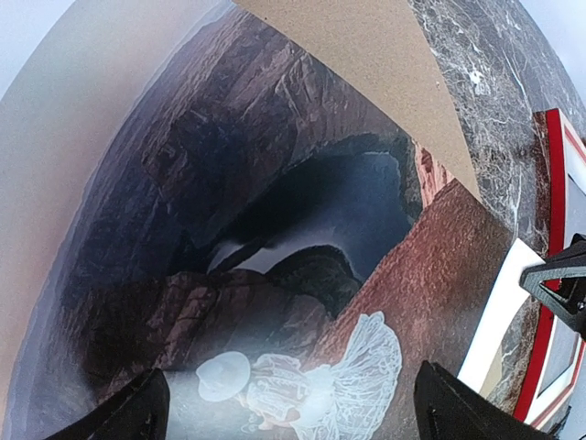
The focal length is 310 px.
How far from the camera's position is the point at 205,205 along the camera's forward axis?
0.115m

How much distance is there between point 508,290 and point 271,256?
0.208 meters

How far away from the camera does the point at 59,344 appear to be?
0.092 metres

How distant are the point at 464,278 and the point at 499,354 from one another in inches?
4.75

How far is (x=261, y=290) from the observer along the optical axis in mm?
124

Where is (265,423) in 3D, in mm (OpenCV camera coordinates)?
(-9, 94, 125)

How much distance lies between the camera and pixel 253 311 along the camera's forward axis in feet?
0.404

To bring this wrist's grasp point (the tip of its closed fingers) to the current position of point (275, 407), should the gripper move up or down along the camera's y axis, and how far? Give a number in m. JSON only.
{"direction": "down", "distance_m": 0.031}

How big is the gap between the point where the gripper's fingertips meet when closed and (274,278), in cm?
4.7

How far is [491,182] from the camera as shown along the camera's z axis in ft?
0.677

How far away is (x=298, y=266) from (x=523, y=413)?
0.380 meters

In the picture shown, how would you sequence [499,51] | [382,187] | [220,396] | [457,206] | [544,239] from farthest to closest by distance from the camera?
[544,239] → [499,51] → [457,206] → [382,187] → [220,396]

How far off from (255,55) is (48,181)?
9.8 centimetres

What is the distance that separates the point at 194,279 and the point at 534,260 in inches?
10.30

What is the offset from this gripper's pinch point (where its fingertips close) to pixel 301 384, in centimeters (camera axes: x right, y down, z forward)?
(0.5, 2.2, 4.0)

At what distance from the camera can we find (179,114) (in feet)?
0.363

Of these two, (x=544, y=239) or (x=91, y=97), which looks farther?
(x=544, y=239)

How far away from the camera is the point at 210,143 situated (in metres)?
0.116

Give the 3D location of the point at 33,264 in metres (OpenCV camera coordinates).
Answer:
(-0.091, 0.016, 0.088)

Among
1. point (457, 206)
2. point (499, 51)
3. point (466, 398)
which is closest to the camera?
point (466, 398)

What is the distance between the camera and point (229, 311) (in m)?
0.119

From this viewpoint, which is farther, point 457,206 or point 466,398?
point 457,206

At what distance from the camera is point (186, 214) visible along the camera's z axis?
4.41 inches

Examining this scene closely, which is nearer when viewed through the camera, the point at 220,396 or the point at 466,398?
the point at 466,398

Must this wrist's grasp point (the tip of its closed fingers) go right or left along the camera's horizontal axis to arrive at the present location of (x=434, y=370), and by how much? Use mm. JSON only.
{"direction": "right", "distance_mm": 43}

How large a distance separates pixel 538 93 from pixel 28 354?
0.497 meters

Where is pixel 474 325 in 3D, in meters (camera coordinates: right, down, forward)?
(0.136, 0.075, 0.190)
